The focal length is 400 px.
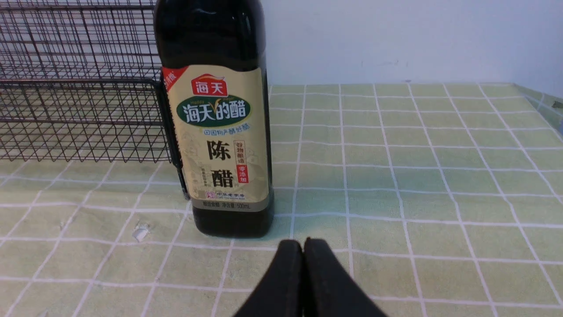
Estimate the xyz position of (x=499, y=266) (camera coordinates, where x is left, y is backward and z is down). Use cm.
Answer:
(-16.8, -32.2, 8.1)

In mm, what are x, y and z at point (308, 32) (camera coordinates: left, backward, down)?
(-24, -538, -179)

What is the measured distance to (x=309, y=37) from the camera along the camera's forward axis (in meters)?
0.542

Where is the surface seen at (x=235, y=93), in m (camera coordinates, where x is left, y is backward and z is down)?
(0.036, -0.260, -0.047)

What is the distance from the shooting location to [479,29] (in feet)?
1.723

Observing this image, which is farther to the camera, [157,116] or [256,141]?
[157,116]

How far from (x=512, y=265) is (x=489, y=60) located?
33.5 centimetres

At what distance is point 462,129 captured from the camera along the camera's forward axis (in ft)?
1.588

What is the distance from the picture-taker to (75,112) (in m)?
0.527

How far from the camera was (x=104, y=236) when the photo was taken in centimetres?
35.5

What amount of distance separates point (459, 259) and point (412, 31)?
328mm

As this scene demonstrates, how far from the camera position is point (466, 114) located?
512 mm

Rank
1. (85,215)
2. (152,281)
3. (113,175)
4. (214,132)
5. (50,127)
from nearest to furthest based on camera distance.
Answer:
(214,132) < (152,281) < (85,215) < (113,175) < (50,127)

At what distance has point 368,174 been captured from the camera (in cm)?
42.0

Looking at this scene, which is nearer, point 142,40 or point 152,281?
point 152,281

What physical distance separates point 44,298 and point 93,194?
0.394 feet

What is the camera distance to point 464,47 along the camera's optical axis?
54.3 centimetres

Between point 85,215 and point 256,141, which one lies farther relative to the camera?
point 85,215

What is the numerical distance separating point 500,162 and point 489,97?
15.3 centimetres

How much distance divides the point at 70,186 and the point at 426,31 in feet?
1.535

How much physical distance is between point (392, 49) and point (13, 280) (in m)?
0.496

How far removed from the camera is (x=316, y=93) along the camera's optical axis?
0.566 meters

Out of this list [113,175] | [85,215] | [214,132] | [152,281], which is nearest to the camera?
[214,132]
